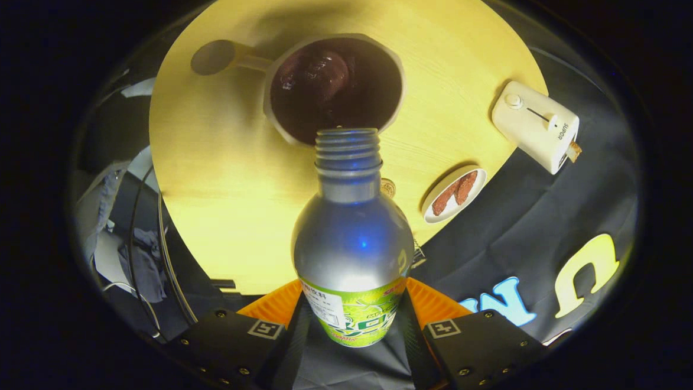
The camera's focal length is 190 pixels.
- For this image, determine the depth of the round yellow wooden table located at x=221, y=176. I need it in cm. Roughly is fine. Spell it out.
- Twenty-three centimetres.
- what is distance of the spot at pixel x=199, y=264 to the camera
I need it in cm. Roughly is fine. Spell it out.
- Thirty-five centimetres.
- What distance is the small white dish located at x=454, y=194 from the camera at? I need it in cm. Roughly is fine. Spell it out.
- Forty-three centimetres.
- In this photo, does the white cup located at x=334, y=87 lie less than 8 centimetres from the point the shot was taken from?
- No.
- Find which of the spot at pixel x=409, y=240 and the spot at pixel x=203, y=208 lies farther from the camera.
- The spot at pixel x=203, y=208.
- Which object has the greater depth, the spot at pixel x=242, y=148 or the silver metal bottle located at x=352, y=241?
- The spot at pixel x=242, y=148.
